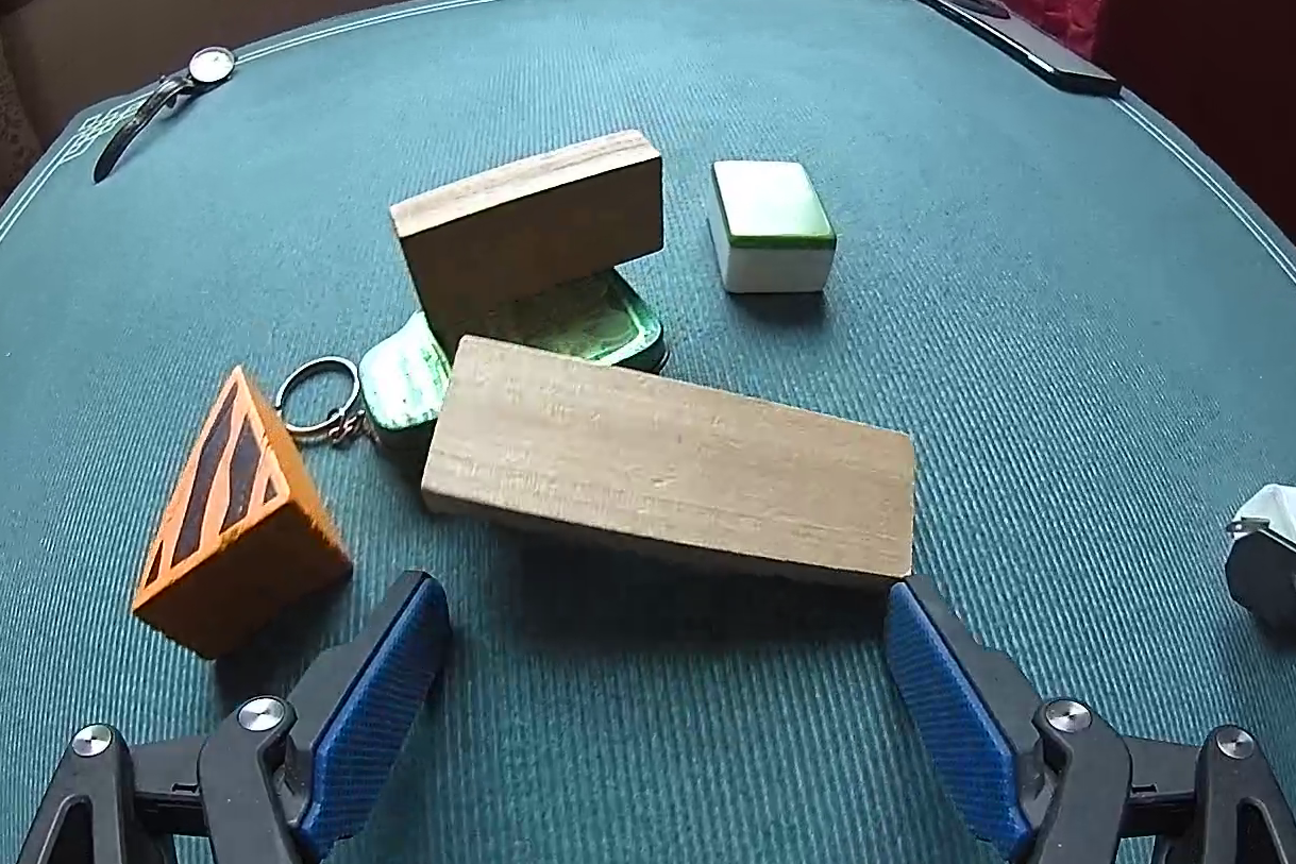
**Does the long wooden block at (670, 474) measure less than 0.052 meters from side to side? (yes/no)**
Yes

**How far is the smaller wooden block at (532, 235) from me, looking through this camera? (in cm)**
13.4 centimeters

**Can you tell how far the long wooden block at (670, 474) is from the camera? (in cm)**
11.1 centimeters

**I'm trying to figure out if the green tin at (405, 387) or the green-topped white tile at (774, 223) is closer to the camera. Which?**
The green tin

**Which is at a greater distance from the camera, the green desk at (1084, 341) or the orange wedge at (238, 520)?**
The green desk

